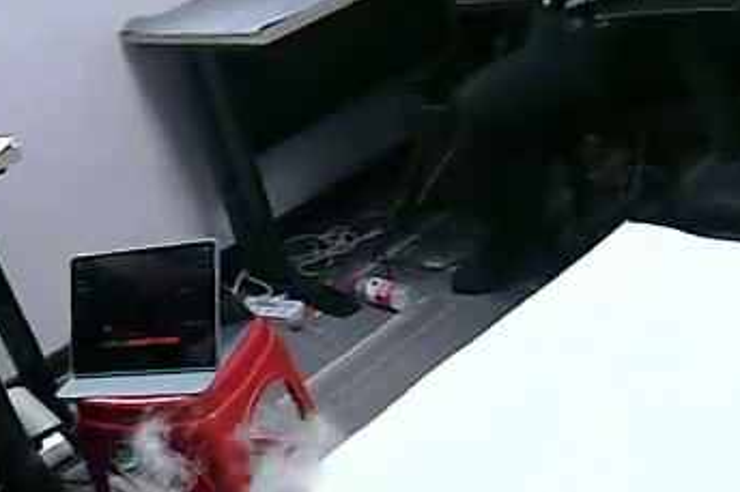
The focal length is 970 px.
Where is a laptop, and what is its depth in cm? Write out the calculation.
Location: (147, 304)
Opposite edges: (138, 250), (138, 396)
Span in pixels = 396 − 250 = 146 px
Actual span ≈ 21.3 cm
Depth = focal length × actual span ÷ span in pixels = 970 × 21.3 ÷ 146 = 141.5 cm
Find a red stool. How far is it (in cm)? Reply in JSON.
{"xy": [209, 422], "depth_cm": 133.5}
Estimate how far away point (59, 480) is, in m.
0.906
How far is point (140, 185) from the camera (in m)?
2.321
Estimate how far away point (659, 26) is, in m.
1.627
